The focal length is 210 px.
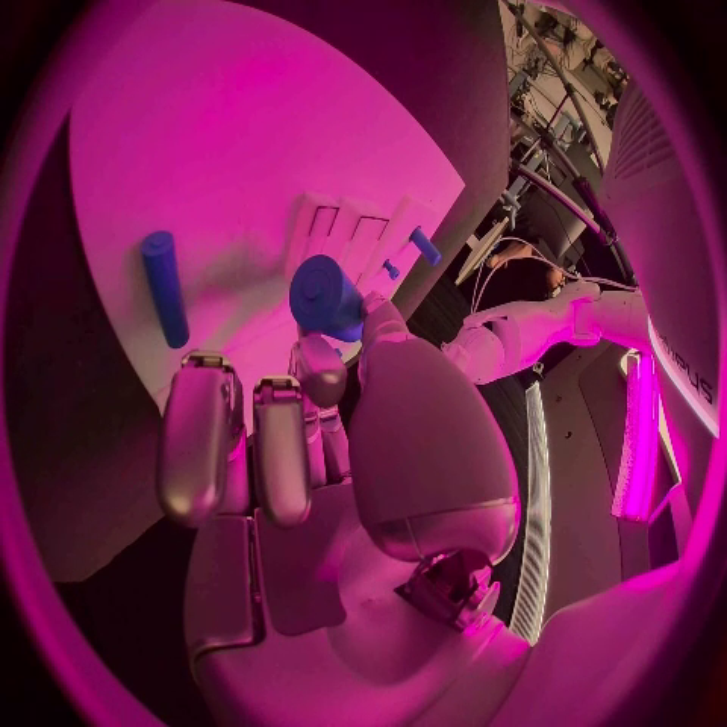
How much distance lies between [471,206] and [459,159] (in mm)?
223

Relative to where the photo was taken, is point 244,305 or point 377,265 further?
point 377,265

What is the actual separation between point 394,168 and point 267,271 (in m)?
0.121

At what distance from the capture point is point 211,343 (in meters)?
0.123

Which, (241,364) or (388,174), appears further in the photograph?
(241,364)

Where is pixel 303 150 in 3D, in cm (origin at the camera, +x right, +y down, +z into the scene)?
(-2.8, -8.9, 8.2)

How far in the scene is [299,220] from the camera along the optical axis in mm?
108

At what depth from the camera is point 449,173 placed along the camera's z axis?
0.654ft

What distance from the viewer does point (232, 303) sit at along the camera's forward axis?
0.119 m

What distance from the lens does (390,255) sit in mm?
242

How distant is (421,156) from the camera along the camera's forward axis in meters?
0.146

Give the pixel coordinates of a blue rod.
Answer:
(162,287)

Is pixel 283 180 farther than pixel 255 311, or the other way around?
pixel 255 311

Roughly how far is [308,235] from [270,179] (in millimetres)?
38

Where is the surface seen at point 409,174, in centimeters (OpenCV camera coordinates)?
(4.9, -14.1, 15.6)

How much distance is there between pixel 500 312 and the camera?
0.326 metres

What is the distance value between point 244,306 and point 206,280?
0.039m

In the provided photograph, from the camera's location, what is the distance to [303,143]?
0.079 metres
